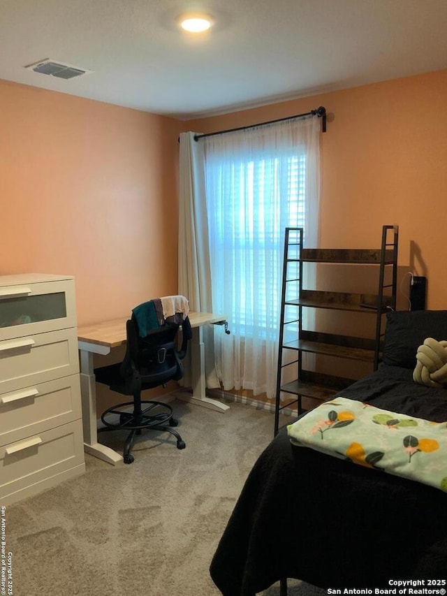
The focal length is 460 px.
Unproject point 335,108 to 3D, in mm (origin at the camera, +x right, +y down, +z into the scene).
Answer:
(782, -1320, 3230)

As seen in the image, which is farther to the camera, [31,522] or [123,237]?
[123,237]

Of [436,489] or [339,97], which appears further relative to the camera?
[339,97]

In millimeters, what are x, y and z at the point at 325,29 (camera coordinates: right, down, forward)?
(481, -1269, 2191)

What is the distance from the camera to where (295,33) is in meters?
2.24

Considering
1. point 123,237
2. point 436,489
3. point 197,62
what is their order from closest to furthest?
point 436,489, point 197,62, point 123,237

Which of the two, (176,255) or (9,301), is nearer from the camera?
(9,301)

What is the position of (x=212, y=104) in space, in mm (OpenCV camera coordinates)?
(-83, -1481, 3547)

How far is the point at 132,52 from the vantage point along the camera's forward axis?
2.44 m

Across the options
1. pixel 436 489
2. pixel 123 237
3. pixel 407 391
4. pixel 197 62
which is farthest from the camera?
pixel 123 237

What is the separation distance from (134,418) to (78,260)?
1.21 meters

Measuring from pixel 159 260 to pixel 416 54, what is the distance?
2.39 metres

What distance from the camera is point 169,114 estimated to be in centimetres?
384

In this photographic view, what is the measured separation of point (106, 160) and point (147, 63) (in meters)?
1.03

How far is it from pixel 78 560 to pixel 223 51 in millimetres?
2598

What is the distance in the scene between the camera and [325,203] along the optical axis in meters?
3.36

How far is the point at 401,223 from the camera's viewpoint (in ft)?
9.95

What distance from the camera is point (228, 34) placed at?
2238 millimetres

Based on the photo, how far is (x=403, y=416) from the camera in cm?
169

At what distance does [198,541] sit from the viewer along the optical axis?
2.20 meters

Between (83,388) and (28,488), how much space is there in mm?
680

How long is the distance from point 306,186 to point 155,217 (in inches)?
51.5

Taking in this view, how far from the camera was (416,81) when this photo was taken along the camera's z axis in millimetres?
2881
